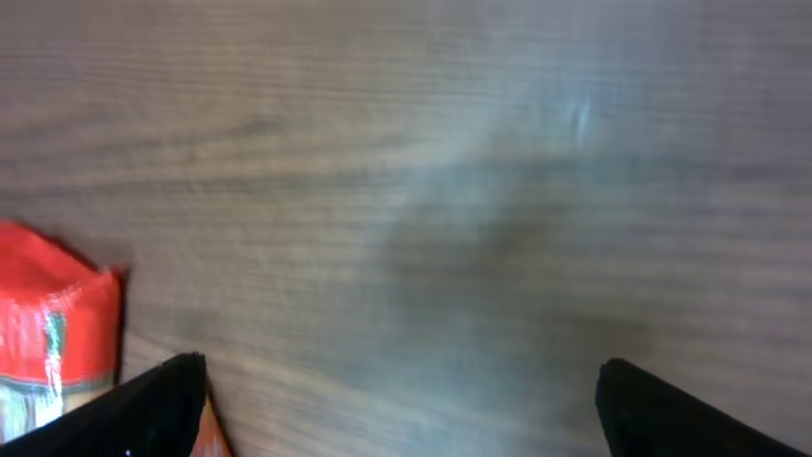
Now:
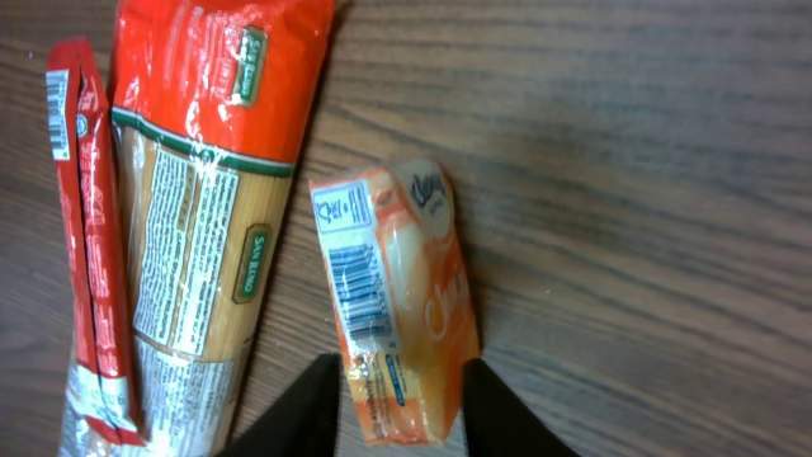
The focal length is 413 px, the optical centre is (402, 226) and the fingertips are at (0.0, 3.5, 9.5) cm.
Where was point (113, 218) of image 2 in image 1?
out of view
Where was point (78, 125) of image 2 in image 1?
out of view
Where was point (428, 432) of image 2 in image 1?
out of view
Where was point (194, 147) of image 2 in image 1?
[26, 386]
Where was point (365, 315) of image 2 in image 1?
out of view
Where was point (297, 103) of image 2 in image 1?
[99, 343]
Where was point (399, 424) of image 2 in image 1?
out of view
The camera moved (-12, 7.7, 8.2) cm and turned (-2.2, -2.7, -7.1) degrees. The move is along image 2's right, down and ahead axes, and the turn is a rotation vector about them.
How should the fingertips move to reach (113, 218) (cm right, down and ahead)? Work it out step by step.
Same point in image 1: out of view, so can't triangulate
Depth ≈ 15.1 cm
Right of the camera = (x - centre x) · depth / focal length = (113 - 402) · 15.1 / 413 = -10.6 cm
Down from the camera = (y - centre y) · depth / focal length = (218 - 226) · 15.1 / 413 = -0.3 cm
Offset = (right, down, depth) - fingertips = (-10.6, -0.3, 15.1) - (0.0, 3.5, 9.5) = (-10.6, -3.8, 5.6) cm
Between the fingers? no
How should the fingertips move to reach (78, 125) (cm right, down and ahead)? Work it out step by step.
Same point in image 1: out of view, so can't triangulate
Depth ≈ 14.5 cm
Right of the camera = (x - centre x) · depth / focal length = (78 - 402) · 14.5 / 413 = -11.4 cm
Down from the camera = (y - centre y) · depth / focal length = (125 - 226) · 14.5 / 413 = -3.5 cm
Offset = (right, down, depth) - fingertips = (-11.4, -3.5, 14.5) - (0.0, 3.5, 9.5) = (-11.4, -7.0, 5.0) cm
Between the fingers? no
